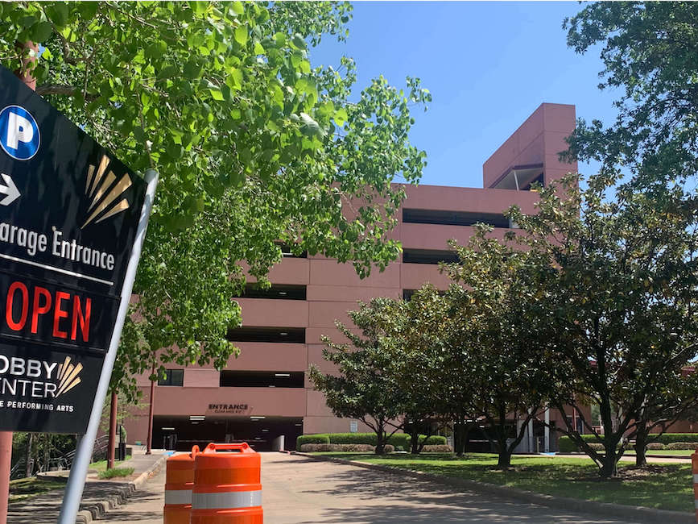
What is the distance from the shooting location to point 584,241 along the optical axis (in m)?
19.6

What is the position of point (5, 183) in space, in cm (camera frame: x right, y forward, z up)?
(-170, 414, 39)

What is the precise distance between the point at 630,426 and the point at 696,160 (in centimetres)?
756

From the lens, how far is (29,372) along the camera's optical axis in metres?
4.30

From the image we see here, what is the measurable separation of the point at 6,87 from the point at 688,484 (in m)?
17.2

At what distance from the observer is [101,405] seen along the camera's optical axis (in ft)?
16.3

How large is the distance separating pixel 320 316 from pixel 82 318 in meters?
56.8

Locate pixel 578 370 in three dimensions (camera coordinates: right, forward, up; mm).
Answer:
(5764, 20324, -2721)

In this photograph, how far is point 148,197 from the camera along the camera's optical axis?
210 inches

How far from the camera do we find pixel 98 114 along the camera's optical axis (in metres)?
11.4

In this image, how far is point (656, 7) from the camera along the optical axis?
1710 cm

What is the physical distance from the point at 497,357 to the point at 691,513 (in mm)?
10100

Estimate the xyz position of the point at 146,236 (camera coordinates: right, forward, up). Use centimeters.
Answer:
(-317, 1301, 40)

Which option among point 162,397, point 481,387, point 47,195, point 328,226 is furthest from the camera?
point 162,397

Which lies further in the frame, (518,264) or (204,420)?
(204,420)

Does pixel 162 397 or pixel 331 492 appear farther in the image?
pixel 162 397

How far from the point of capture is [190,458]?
10515 mm

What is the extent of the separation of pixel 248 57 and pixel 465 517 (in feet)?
30.0

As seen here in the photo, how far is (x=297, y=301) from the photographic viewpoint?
61296mm

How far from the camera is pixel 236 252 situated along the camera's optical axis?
1548 cm

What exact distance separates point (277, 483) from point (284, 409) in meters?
37.7

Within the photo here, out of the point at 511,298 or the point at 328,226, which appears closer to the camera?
the point at 328,226

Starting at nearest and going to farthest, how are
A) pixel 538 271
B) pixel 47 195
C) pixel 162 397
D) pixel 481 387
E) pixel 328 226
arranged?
pixel 47 195 < pixel 328 226 < pixel 538 271 < pixel 481 387 < pixel 162 397
